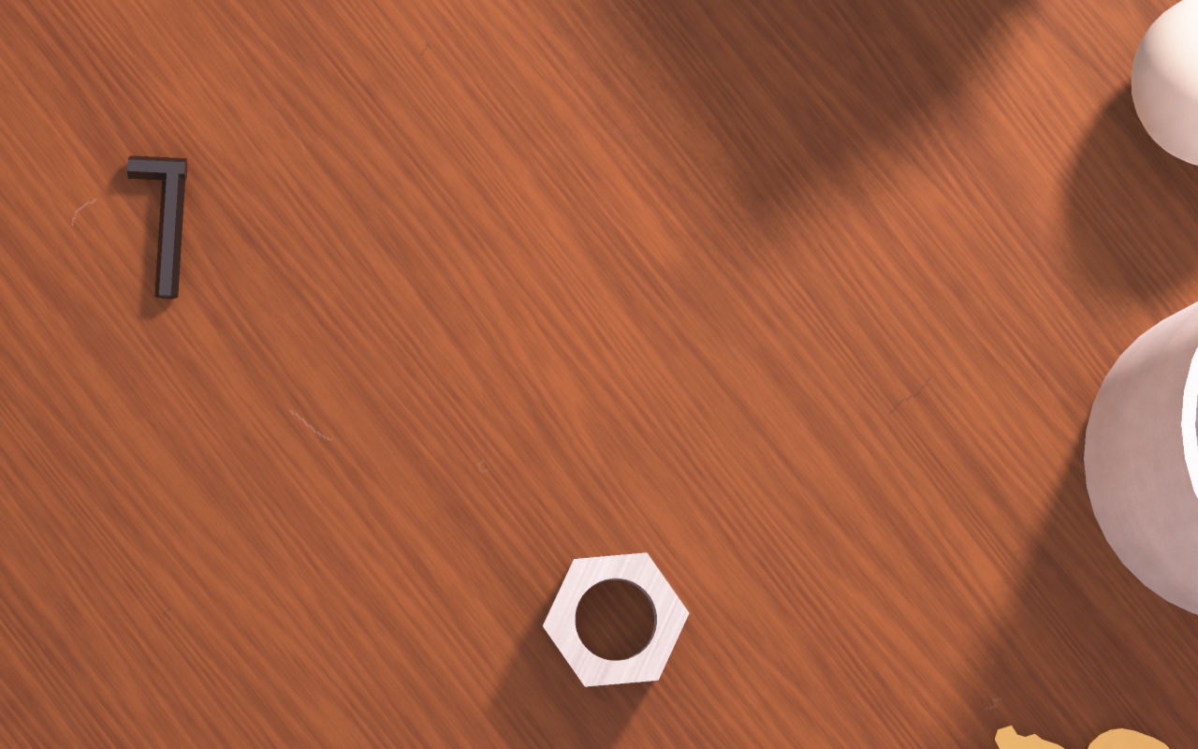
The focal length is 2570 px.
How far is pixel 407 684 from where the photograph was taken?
659 mm

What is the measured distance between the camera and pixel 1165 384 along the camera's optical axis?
1.929 feet

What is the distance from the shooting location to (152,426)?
66.5cm

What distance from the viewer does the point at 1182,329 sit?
60.1 centimetres

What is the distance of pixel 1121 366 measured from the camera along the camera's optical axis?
656mm

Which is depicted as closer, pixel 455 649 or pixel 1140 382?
pixel 1140 382

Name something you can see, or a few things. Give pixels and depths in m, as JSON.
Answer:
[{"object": "nut", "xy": [661, 605], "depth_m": 0.646}]

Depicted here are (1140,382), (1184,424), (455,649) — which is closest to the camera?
(1184,424)

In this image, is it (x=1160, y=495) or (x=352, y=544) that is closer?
(x=1160, y=495)

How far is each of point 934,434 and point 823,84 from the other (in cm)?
9.7

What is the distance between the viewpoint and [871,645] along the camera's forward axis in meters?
0.663

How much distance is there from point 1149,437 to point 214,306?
24.1 centimetres

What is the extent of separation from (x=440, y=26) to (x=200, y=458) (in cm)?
13.0

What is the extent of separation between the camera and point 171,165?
0.667m

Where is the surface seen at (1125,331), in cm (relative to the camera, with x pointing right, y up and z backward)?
(13.8, 1.1, -67.3)

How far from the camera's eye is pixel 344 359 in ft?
2.191

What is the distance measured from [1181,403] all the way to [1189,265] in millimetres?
116

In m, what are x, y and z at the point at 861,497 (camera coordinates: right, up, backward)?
(0.068, -0.032, -0.667)
